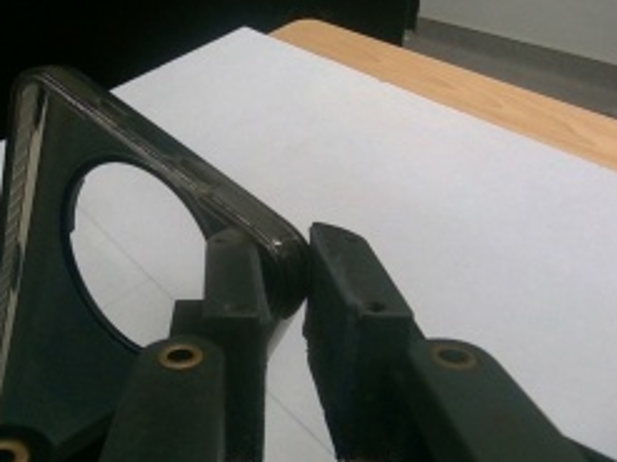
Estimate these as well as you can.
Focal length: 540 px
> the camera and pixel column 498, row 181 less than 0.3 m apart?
no
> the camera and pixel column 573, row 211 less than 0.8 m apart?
yes
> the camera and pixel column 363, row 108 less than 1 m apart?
yes
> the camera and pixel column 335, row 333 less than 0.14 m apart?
yes
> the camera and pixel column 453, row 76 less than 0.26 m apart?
no
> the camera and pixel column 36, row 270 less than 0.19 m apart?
yes
